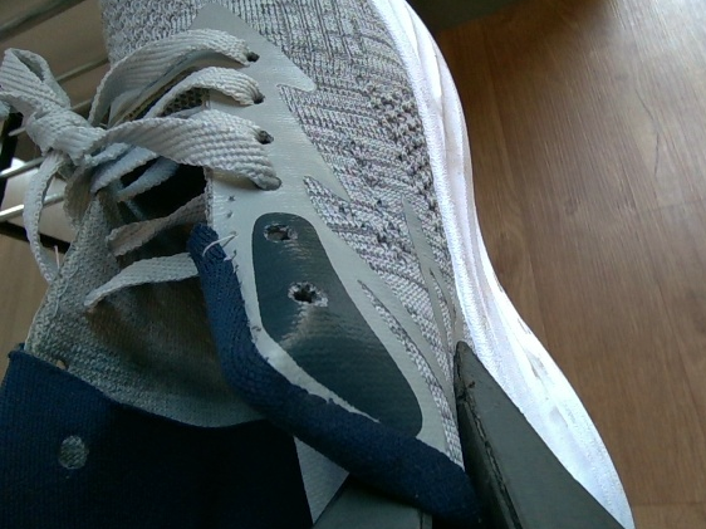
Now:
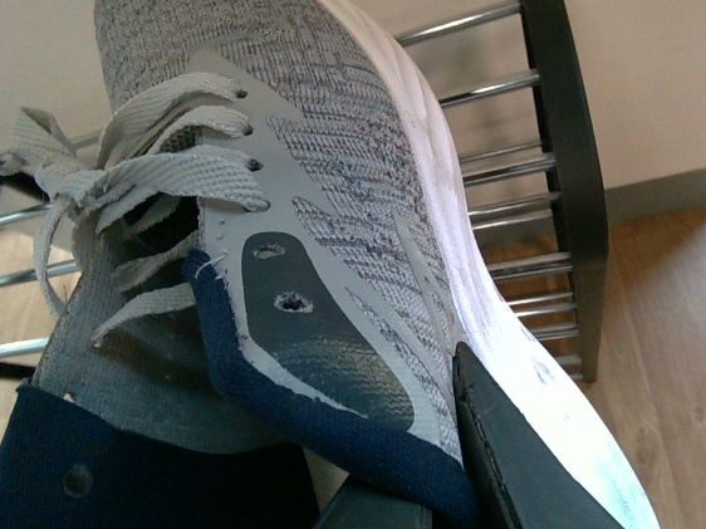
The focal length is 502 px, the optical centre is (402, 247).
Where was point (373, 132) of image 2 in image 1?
moved
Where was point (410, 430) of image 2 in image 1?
on the gripper
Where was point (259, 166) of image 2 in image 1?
moved
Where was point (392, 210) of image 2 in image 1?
moved
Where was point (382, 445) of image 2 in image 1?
on the gripper
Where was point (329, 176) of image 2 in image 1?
moved
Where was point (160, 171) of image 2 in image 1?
moved
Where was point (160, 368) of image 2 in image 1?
moved
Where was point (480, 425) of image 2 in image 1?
on the gripper
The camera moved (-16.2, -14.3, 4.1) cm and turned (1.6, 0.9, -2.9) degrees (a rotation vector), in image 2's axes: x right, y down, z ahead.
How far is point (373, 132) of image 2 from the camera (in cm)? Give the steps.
Match in image 1: it moved, so can't triangulate
Estimated depth ~ 11.3 cm
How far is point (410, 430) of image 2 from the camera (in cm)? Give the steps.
Match in image 1: it moves with the camera, so can't triangulate
Estimated depth ~ 6.4 cm
